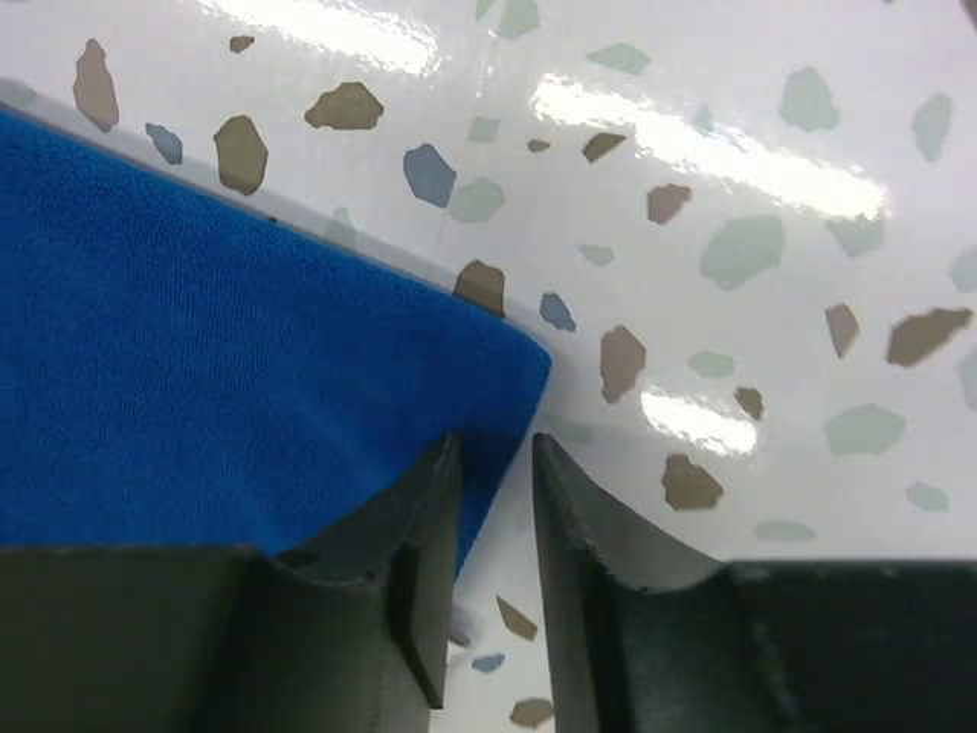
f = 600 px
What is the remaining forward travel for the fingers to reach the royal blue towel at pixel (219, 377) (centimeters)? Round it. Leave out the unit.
2

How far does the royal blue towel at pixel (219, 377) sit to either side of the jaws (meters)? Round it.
left by 0.08

